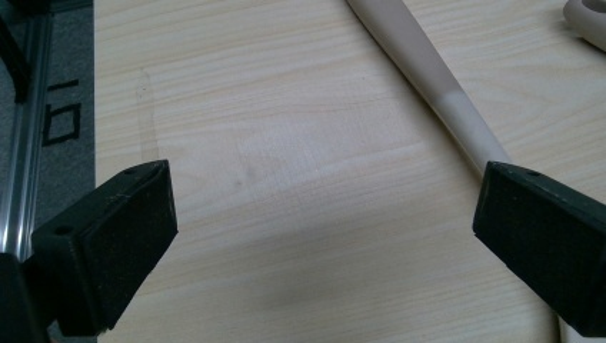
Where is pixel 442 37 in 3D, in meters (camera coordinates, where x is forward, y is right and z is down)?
(0.179, 0.081, -0.078)

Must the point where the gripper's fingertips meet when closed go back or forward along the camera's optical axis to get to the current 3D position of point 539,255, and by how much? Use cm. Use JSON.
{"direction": "back", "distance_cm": 3.8}

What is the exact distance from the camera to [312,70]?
0.585 ft

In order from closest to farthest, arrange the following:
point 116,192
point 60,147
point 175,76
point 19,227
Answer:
point 116,192 → point 175,76 → point 19,227 → point 60,147

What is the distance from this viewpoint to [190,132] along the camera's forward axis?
172mm

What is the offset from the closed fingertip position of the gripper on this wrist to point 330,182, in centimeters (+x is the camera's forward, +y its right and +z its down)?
(4.6, 0.4, 0.3)

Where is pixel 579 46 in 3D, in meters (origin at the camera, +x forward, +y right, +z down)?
(0.170, 0.153, -0.069)

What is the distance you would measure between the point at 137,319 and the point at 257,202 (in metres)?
0.08

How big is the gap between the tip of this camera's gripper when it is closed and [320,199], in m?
0.04

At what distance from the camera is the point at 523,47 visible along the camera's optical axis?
17.3 centimetres

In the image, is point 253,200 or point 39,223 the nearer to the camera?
point 253,200

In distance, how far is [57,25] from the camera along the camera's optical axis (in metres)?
1.01

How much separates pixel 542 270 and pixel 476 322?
7.5 centimetres

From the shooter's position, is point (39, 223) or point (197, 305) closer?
point (197, 305)

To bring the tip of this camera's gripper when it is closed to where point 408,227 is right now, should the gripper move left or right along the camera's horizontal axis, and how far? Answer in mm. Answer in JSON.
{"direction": "right", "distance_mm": 40}

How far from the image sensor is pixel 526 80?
0.546 ft

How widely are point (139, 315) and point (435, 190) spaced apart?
0.501 feet

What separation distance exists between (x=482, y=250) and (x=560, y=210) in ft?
0.27

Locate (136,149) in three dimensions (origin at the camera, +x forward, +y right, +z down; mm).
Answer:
(171, -92, -12)

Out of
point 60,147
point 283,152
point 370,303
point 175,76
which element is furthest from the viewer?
point 60,147

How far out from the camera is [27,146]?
2.873 feet

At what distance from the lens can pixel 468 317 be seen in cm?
13.3

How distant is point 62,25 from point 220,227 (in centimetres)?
124.9

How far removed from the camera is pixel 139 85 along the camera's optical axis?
0.18 m

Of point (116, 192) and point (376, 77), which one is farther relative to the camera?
point (376, 77)

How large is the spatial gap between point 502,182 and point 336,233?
8.1 centimetres

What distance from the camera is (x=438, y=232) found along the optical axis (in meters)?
0.15
